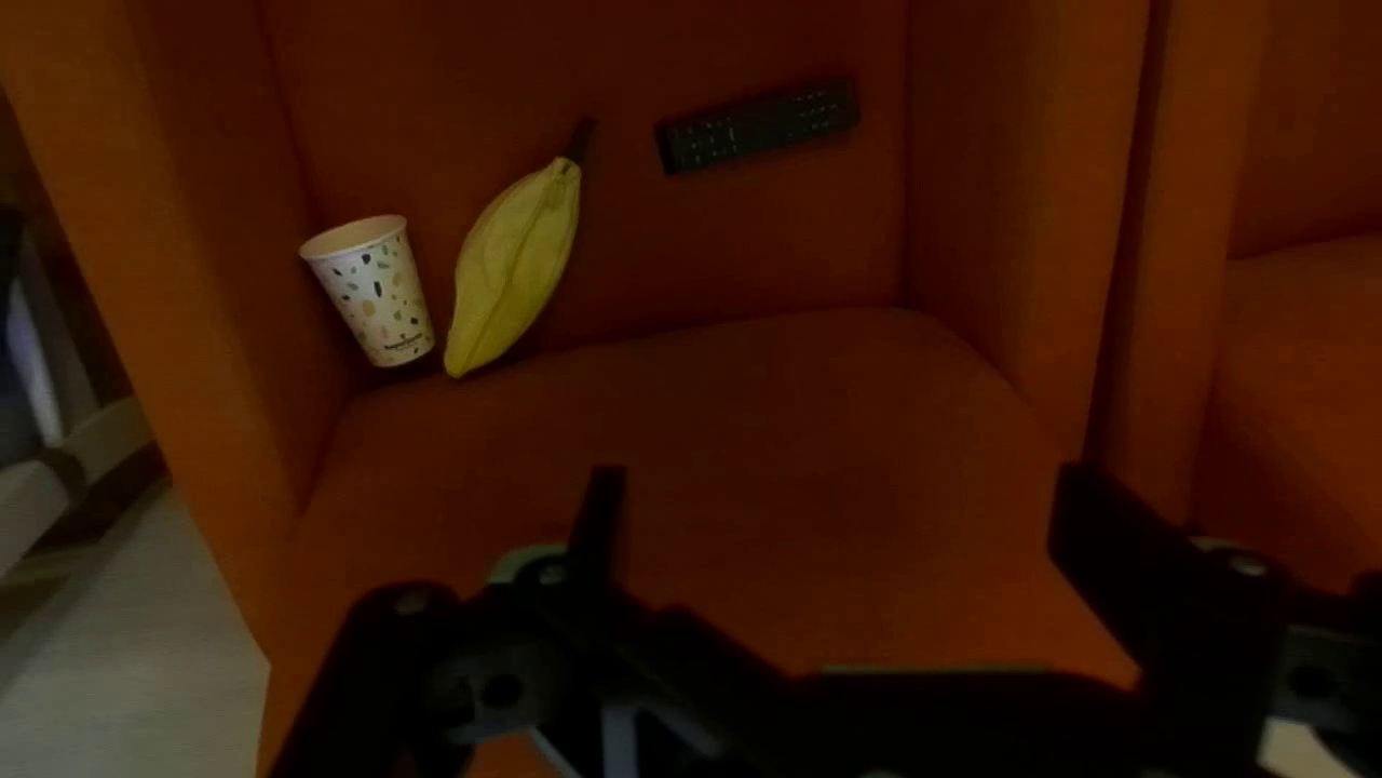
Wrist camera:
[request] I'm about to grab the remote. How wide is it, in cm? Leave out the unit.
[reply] 4.4
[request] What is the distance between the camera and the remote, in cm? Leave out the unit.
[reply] 71.0
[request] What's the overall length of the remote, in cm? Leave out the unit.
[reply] 18.2
